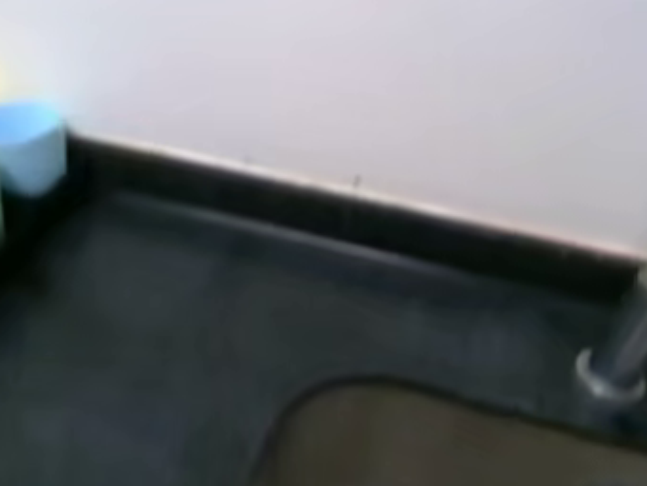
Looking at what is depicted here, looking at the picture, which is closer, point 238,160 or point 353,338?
point 353,338

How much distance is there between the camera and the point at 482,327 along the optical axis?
0.496 meters

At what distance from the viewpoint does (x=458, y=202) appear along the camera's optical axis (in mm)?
541

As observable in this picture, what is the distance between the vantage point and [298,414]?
0.412m

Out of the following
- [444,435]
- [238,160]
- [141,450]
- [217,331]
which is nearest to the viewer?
[141,450]

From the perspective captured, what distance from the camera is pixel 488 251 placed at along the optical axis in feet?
1.765

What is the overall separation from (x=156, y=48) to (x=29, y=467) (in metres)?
0.344

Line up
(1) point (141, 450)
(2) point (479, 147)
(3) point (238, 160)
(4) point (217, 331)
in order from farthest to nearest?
1. (3) point (238, 160)
2. (2) point (479, 147)
3. (4) point (217, 331)
4. (1) point (141, 450)

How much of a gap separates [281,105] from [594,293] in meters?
0.303

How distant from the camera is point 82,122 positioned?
22.86 inches

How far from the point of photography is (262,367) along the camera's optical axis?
436 millimetres

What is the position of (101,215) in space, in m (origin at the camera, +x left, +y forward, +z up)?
(0.204, 0.556, 0.025)

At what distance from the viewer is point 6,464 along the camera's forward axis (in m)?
0.355

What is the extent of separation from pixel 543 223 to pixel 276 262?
8.82 inches

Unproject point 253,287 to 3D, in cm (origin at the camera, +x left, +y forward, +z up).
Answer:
(5.8, 50.0, -3.7)

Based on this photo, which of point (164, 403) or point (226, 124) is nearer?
point (164, 403)

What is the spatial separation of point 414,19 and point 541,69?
97 mm

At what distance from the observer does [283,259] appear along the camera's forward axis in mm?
533

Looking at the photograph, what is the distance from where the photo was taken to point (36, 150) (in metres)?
0.505

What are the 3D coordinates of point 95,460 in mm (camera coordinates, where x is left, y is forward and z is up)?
(140, 363, -134)

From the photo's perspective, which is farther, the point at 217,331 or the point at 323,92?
the point at 323,92

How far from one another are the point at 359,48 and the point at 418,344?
0.747 ft

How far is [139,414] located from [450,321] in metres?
0.249
